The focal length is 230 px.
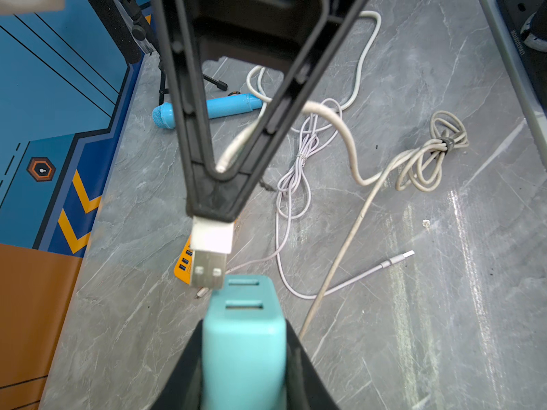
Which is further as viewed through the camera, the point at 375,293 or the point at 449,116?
the point at 449,116

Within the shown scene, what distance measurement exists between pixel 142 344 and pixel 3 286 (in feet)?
0.817

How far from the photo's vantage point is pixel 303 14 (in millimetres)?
67

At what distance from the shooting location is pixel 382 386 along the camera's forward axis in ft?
0.881

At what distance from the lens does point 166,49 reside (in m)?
0.060

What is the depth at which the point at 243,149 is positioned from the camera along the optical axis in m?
0.071

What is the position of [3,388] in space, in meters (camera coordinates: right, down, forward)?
(-0.434, 0.279, 0.321)

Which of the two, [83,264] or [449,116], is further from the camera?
[83,264]

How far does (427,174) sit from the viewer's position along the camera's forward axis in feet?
1.086

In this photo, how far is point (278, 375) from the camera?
0.068m

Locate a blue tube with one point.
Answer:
(212, 108)

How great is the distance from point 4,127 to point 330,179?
54.5 cm

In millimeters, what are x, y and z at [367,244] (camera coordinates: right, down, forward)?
(119, 47, 318)

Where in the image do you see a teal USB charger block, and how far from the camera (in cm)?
(244, 340), 6.6 cm

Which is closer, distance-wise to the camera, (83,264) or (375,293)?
(375,293)

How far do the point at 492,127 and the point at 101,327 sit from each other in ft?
2.120

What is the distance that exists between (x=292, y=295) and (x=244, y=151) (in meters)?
0.280

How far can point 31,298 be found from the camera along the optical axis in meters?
0.361

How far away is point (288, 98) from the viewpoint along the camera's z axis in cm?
7.0

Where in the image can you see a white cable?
[346, 142]
